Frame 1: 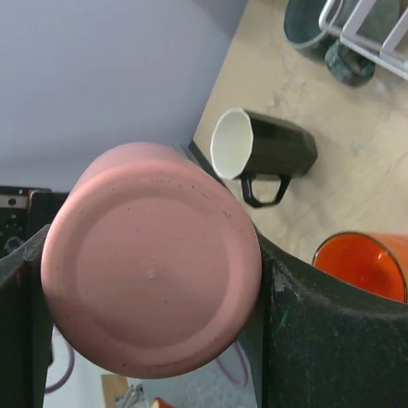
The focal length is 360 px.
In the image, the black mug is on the right.
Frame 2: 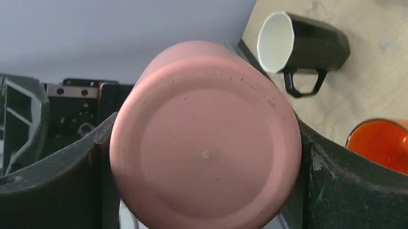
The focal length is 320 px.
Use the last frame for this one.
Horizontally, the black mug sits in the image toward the right.
